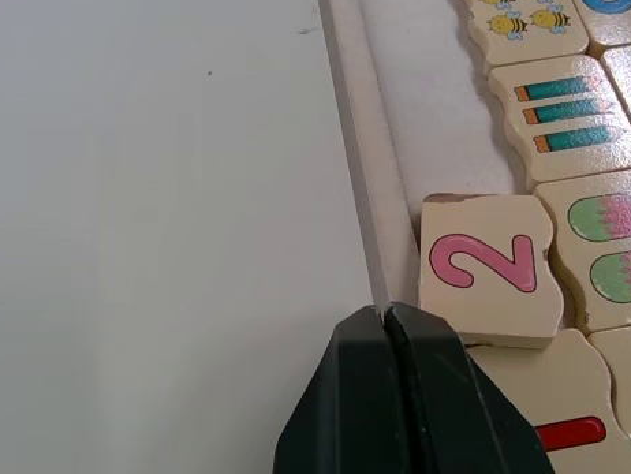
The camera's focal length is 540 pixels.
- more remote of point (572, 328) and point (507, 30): point (507, 30)
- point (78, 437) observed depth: 4.4 inches
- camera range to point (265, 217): 5.2 inches
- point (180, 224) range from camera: 5.3 inches
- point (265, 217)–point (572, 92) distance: 3.3 inches
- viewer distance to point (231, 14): 6.6 inches
